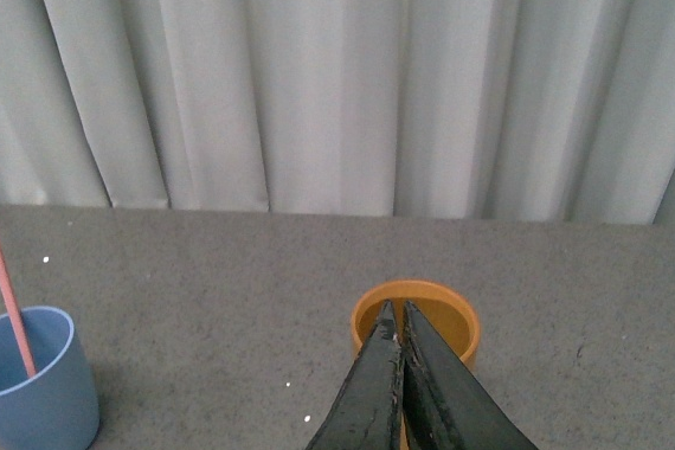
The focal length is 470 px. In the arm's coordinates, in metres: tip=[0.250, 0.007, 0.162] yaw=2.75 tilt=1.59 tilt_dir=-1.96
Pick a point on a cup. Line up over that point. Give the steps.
Cup: at (42, 416)
Spot straight below the gripper: below the image
Error right in the image ≈ -0.219 m
Error up in the image ≈ 0.127 m
Image right, in the arm's axes = (cos(yaw), sin(yaw)) = (cos(2.75), sin(2.75)) = (-0.924, 0.382)
Image up, in the arm's axes = (-sin(yaw), cos(yaw)) = (-0.382, -0.924)
Move = error right × image right + error up × image up = -0.219 × (-0.924, 0.382) + 0.127 × (-0.382, -0.924) = (0.154, -0.201) m
Target = tip + move = (0.250, 0.007) + (0.154, -0.201) = (0.404, -0.194) m
Length of the move = √(0.154² + (-0.201)²) = 0.253 m
Already lined up (within 0.02 m)? 0.253 ≥ 0.02, so no
